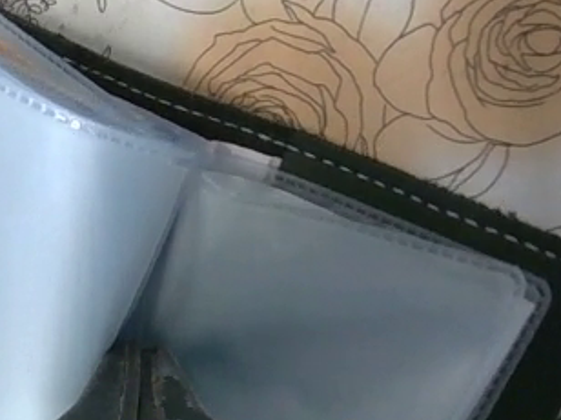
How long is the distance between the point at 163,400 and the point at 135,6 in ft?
0.252

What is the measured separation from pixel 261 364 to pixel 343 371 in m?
0.014

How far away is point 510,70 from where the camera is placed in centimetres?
12.6

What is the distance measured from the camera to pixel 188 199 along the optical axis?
0.441 feet

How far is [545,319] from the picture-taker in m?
0.123

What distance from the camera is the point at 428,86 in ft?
0.426

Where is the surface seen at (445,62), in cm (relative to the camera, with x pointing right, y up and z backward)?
(2.4, 2.2, -12.9)

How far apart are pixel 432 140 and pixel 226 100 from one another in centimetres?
3.6

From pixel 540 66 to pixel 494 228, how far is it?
0.080 ft

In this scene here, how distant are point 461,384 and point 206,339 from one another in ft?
0.138

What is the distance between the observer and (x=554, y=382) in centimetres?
12.3

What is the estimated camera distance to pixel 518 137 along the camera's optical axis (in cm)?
12.5

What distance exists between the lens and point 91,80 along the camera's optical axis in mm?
148

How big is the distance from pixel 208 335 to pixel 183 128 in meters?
0.038

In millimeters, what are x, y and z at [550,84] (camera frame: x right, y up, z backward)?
(38, 18, -124)

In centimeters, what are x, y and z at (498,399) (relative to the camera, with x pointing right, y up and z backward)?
(3.2, -2.9, -12.5)

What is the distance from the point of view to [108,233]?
132 millimetres

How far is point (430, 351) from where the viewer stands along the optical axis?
12.7cm
